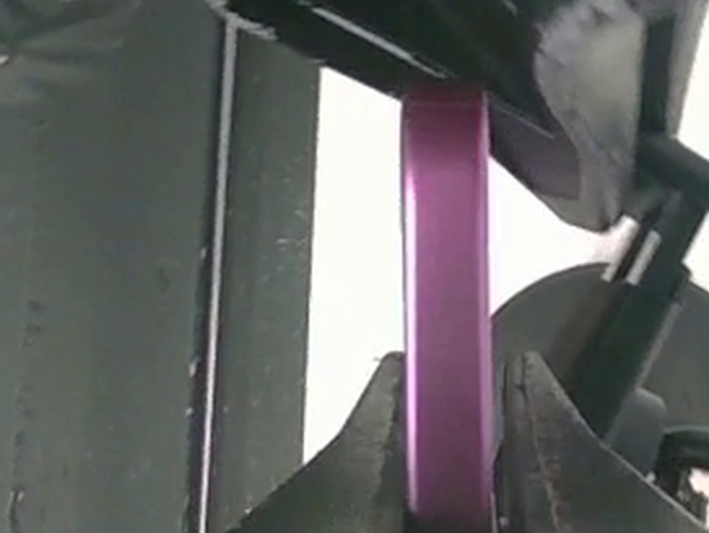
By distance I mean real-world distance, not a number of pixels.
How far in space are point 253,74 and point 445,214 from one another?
0.964 feet

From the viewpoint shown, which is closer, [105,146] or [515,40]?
[515,40]

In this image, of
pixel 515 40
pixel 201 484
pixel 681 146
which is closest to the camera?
pixel 515 40

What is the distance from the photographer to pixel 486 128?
0.299ft

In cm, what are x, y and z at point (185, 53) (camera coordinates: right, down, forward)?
(-6.0, -7.6, 37.2)

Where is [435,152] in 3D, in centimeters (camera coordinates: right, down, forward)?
(0.7, -1.0, 9.1)

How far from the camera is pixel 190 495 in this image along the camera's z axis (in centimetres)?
35.7

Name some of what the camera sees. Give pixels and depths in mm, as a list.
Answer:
- purple phone (447, 204): 90 mm

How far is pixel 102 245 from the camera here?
0.367 metres

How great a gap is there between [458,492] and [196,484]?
281 mm

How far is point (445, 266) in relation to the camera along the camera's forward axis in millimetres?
90

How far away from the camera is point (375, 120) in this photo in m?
0.361

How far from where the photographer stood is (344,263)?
35.7 centimetres

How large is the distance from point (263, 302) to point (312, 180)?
1.83 inches

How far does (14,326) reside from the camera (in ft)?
1.206

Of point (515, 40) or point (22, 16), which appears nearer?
point (515, 40)

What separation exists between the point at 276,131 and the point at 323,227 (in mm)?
40

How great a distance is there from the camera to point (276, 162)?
368mm
